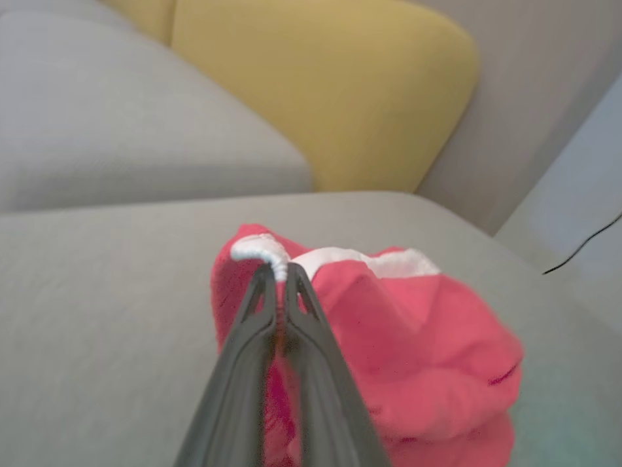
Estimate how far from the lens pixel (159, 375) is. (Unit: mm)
about 170 mm
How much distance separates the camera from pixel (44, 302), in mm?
about 179 mm
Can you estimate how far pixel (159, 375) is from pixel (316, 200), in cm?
about 32.3 cm
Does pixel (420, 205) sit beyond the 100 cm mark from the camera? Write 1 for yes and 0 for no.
0
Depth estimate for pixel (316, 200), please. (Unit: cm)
about 45.2 cm
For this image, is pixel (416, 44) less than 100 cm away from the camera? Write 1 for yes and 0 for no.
1
